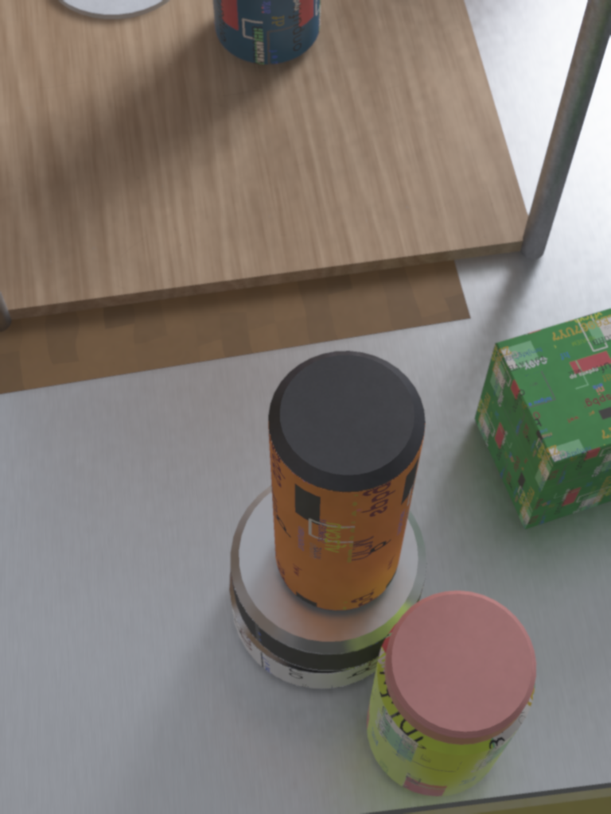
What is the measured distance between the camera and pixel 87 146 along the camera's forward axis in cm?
70.9

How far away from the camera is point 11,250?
0.677m

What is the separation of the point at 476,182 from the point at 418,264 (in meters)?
0.060

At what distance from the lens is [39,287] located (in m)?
0.666

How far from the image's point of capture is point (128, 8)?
75.3cm

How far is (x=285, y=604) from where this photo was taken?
523mm

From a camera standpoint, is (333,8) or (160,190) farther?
(333,8)

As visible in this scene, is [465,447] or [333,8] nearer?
[465,447]

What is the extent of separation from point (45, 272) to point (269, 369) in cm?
13.3

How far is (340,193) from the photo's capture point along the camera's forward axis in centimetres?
69.5

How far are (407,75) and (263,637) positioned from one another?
36.5cm

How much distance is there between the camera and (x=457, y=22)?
0.753m

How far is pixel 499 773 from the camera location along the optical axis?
56.0 cm

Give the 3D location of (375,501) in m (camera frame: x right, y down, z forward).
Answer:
(0.024, 0.032, 0.418)

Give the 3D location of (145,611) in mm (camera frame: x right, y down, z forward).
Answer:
(-77, 98, 595)

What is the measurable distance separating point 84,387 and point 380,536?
0.823 feet

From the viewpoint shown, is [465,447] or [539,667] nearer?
[539,667]

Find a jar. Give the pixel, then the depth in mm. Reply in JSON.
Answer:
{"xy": [449, 691], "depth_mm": 462}
